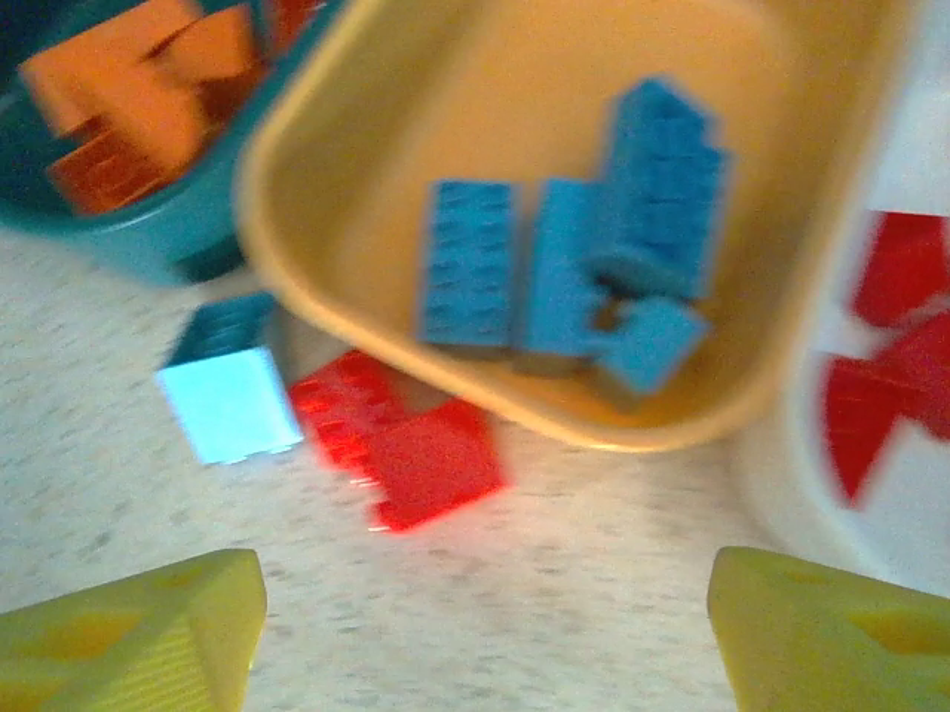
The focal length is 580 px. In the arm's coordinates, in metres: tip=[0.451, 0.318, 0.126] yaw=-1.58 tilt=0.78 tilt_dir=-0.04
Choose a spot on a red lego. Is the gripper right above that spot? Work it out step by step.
Red lego: at (434, 460)
Going straight down, the gripper lands at: (473, 564)
Offset right in the picture: about -0.013 m
Offset up in the picture: about 0.031 m
Picture right, in the arm's axes = (cos(yaw), sin(yaw)) = (cos(-1.58), sin(-1.58)) = (-0.009, -1.000)
Picture up, in the arm's axes = (-sin(yaw), cos(yaw)) = (1.000, -0.009)
Move = offset right * picture right + offset up * picture up = -0.013 * (-0.009, -1.000) + 0.031 * (1.000, -0.009) = (0.031, 0.013) m
Target = tip + move = (0.451, 0.318) + (0.031, 0.013) = (0.482, 0.331) m
Distance to move = sqrt(0.031^2 + 0.013^2) = 0.034 m
Lined up (within 0.02 m)? 0.034 >= 0.02, so no
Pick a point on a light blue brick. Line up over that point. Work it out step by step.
Light blue brick: at (218, 378)
Going straight down, the gripper lands at: (473, 564)
Offset right in the picture: about -0.081 m
Offset up in the picture: about 0.055 m
Picture right, in the arm's axes = (cos(yaw), sin(yaw)) = (cos(-1.58), sin(-1.58)) = (-0.009, -1.000)
Picture up, in the arm's axes = (-sin(yaw), cos(yaw)) = (1.000, -0.009)
Move = offset right * picture right + offset up * picture up = -0.081 * (-0.009, -1.000) + 0.055 * (1.000, -0.009) = (0.056, 0.081) m
Target = tip + move = (0.451, 0.318) + (0.056, 0.081) = (0.507, 0.399) m
Distance to move = sqrt(0.056^2 + 0.081^2) = 0.098 m
Lined up already (within 0.02 m)? 0.098 >= 0.02, so no
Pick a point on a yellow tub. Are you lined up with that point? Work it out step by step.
Yellow tub: at (420, 92)
Going straight down, the gripper lands at: (473, 564)
Offset right in the picture: about -0.023 m
Offset up in the picture: about 0.184 m
Picture right, in the arm's axes = (cos(yaw), sin(yaw)) = (cos(-1.58), sin(-1.58)) = (-0.009, -1.000)
Picture up, in the arm's axes = (-sin(yaw), cos(yaw)) = (1.000, -0.009)
Move = offset right * picture right + offset up * picture up = -0.023 * (-0.009, -1.000) + 0.184 * (1.000, -0.009) = (0.184, 0.021) m
Target = tip + move = (0.451, 0.318) + (0.184, 0.021) = (0.635, 0.339) m
Distance to move = sqrt(0.184^2 + 0.021^2) = 0.185 m
Lined up (within 0.02 m)? 0.185 >= 0.02, so no
